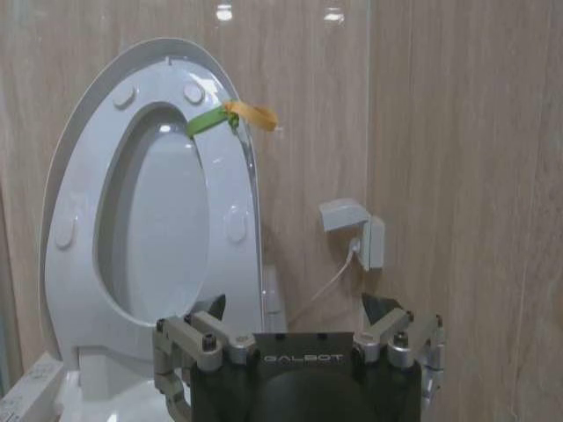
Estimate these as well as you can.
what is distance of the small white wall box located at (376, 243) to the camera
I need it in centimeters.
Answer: It's 72.7 cm away.
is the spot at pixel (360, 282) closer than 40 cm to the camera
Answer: No
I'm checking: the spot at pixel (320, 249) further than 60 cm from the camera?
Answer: Yes
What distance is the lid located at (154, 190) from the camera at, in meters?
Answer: The camera is 0.548 m from the lid located at (154, 190).
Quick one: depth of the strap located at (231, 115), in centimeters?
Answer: Around 51.8 cm.
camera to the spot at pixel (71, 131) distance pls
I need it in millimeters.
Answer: About 514 mm from the camera.
